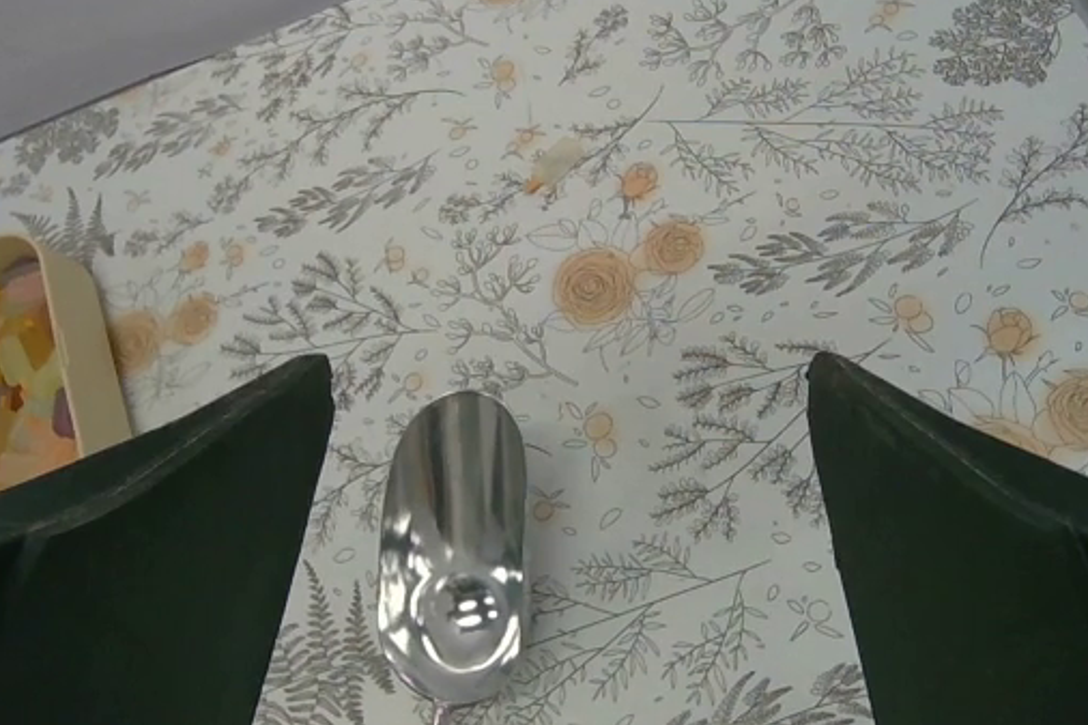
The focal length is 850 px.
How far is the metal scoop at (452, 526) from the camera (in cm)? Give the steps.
Physical size ≈ 11.5 cm
Edge pixels: (452, 394), (452, 704)
Size in pixels = 704 - 394 = 310 px
Depth = focal length · physical size / size in pixels = 850 · 11.5 / 310 = 31.5 cm
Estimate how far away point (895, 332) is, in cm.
34.5
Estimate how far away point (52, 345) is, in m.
0.454
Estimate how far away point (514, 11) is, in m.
0.471
